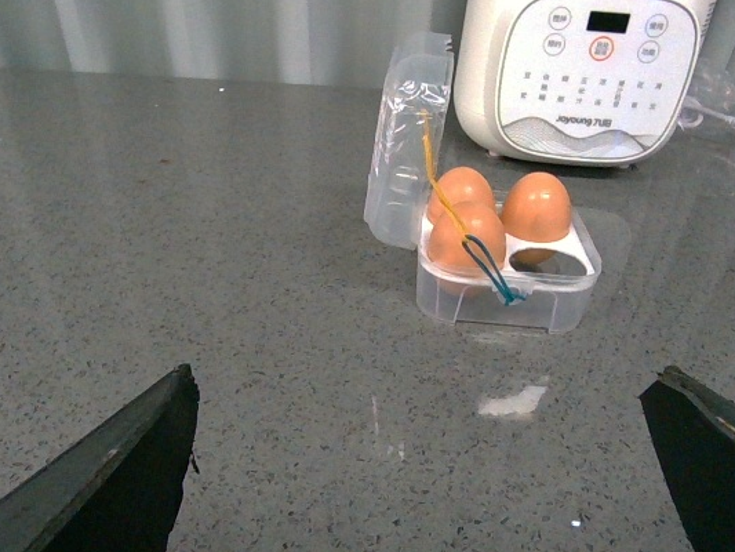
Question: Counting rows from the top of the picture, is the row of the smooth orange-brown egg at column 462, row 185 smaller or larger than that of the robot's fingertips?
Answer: smaller

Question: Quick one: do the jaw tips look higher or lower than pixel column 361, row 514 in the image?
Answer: higher

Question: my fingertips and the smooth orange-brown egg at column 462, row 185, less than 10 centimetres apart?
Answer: no

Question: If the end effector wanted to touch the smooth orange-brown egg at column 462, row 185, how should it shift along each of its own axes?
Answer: right 4.4 centimetres, then down 4.8 centimetres, then forward 22.5 centimetres

